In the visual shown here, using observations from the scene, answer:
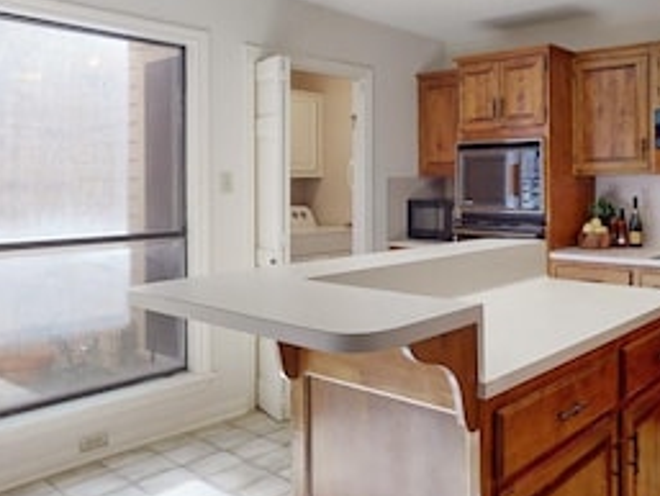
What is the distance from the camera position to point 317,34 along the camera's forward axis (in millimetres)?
4104

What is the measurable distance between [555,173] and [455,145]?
0.95 metres

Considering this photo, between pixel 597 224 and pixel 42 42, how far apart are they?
3101 mm

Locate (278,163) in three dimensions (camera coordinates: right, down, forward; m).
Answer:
(-0.23, -0.50, 3.72)

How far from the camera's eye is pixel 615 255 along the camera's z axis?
3.27 meters

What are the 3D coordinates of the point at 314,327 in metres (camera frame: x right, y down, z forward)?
(-0.01, 0.13, 1.09)

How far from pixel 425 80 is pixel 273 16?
4.27ft

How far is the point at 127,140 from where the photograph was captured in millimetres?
3656

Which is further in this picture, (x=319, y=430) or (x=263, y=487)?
(x=263, y=487)

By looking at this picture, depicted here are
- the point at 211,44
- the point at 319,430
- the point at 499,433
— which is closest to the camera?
the point at 499,433

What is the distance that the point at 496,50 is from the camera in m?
4.16

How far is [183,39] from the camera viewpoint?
359cm

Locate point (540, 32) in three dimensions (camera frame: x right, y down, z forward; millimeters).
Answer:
(1524, -1571, 4133)

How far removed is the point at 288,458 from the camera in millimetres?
3275

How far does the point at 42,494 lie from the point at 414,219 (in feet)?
8.59

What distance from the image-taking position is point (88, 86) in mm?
3530

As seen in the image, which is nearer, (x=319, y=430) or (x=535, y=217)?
(x=319, y=430)

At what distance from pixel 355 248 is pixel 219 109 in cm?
137

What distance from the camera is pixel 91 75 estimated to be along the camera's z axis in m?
3.53

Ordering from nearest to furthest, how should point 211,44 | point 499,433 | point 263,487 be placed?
point 499,433, point 263,487, point 211,44

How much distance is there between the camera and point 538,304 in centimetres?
200

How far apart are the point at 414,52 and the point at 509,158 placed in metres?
1.39

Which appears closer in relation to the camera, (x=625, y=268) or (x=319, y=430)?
(x=319, y=430)
